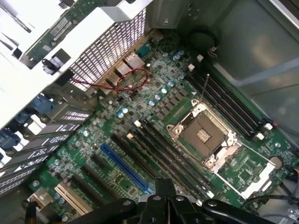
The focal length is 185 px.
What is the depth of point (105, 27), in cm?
12.9
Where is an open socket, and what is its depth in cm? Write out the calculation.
Pixel: (203, 135)
Edges: (183, 117), (226, 156)
Size in pixels = √((226 - 183)² + (156 - 117)²) = 58 px
Actual size ≈ 8.7 cm
Depth = focal length · actual size / size in pixels = 185 · 8.7 / 58 = 27.7 cm
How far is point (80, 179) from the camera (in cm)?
26.4
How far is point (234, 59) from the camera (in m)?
0.246
